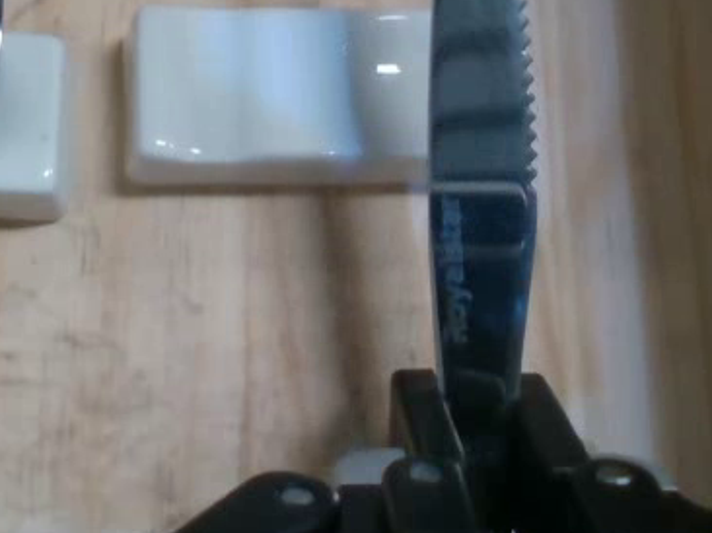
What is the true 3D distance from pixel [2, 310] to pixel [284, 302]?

54 millimetres.

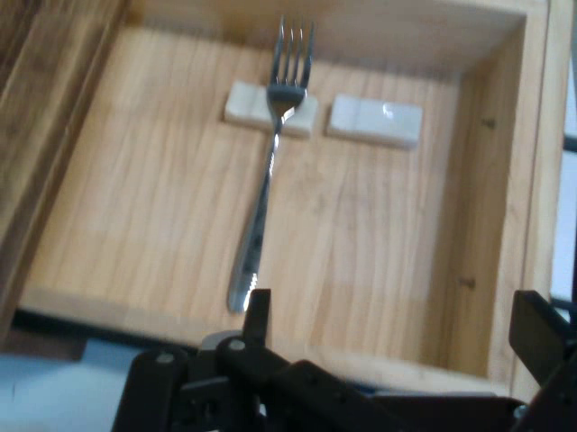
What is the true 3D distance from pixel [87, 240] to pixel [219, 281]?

110 millimetres.

